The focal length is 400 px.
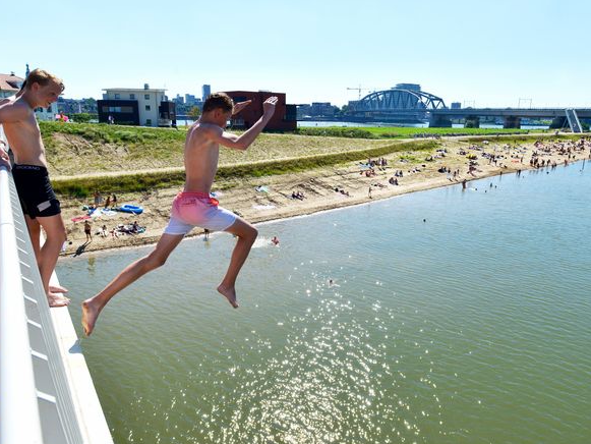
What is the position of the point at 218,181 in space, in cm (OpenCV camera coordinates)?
(-776, -407, 4106)

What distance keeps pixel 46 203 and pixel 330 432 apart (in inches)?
432

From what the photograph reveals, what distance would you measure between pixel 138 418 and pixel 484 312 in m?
16.6

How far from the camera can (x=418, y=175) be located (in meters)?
58.4

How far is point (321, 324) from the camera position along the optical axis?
19.5m

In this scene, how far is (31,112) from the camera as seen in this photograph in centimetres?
571

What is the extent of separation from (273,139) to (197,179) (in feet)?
211

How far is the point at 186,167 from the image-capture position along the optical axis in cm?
516

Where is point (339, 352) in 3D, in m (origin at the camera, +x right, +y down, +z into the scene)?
(1.89, 5.59, 17.29)

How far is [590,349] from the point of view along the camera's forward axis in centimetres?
1739

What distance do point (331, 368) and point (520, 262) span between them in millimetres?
18852

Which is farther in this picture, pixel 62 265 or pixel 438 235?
pixel 438 235

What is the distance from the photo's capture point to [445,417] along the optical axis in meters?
13.7

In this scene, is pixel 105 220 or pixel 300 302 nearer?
pixel 300 302

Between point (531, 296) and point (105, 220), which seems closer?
point (531, 296)

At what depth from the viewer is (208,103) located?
497 centimetres

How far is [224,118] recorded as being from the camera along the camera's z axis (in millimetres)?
4961

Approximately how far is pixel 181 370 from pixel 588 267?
1064 inches

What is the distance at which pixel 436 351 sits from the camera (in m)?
17.2

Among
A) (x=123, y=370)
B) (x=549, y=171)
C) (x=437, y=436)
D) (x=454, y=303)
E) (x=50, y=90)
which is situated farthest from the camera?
(x=549, y=171)

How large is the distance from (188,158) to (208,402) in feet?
38.7

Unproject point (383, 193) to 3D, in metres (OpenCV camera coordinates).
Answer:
(10.68, -3.38, 48.21)

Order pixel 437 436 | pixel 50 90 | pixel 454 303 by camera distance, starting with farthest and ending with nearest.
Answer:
pixel 454 303 > pixel 437 436 > pixel 50 90
